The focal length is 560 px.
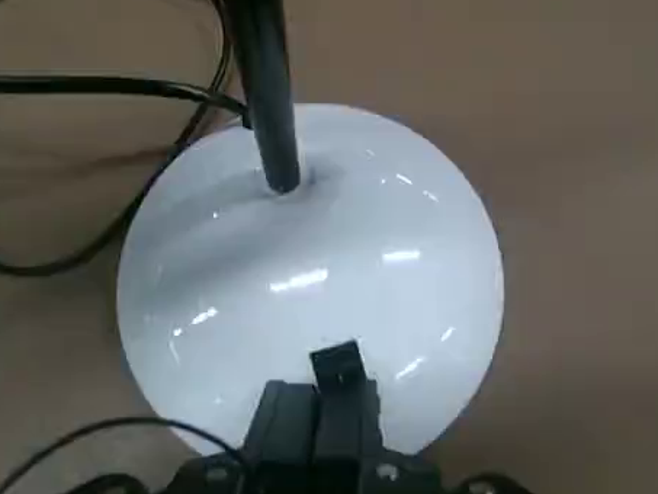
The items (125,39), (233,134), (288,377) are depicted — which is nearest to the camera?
(288,377)

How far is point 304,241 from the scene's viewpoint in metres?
0.202

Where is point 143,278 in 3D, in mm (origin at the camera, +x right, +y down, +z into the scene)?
(-66, 11, 205)

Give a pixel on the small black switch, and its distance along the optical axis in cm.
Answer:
(336, 363), 17.0 cm

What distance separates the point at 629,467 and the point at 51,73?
0.886ft

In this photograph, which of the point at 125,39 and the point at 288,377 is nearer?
the point at 288,377

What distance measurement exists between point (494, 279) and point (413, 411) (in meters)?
0.056

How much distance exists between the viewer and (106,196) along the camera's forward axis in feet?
0.726

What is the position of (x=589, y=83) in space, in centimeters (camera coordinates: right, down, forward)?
(11.1, -7.0, 23.3)

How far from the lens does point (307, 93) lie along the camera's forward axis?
23.2 cm

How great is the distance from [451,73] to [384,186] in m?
0.065

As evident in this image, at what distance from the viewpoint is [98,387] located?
0.203 m

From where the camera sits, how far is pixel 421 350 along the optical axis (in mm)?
194

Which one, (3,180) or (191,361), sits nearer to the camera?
(191,361)

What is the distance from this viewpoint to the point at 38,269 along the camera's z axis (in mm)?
213

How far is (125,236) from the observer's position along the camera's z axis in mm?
217

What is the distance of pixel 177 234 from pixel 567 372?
0.151 metres

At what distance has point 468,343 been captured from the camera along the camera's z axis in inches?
7.74
